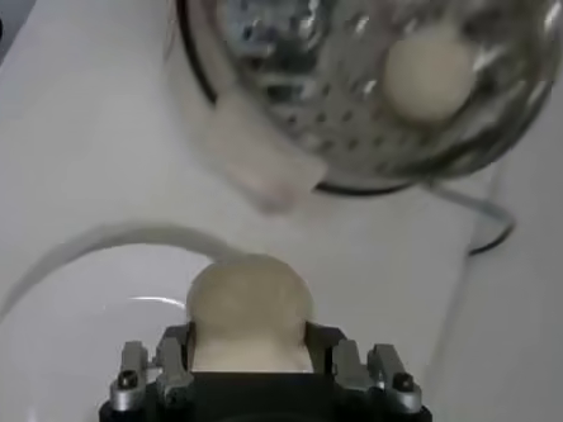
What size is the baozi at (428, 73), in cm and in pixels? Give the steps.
True span ≈ 7.4 cm
Endpoints: (410, 36), (450, 116)
Apparent span = √((450 - 410)² + (116 - 36)²) = 89 px
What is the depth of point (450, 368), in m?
0.532
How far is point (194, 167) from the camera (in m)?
0.454
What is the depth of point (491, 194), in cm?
56.0
